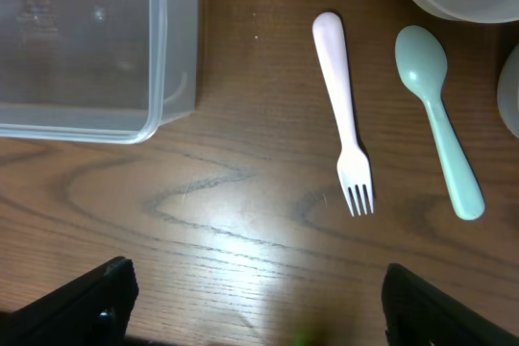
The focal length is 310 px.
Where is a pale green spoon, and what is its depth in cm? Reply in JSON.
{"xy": [421, 54], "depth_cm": 22.6}
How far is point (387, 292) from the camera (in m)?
0.09
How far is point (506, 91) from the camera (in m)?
0.21
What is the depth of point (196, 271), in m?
0.31
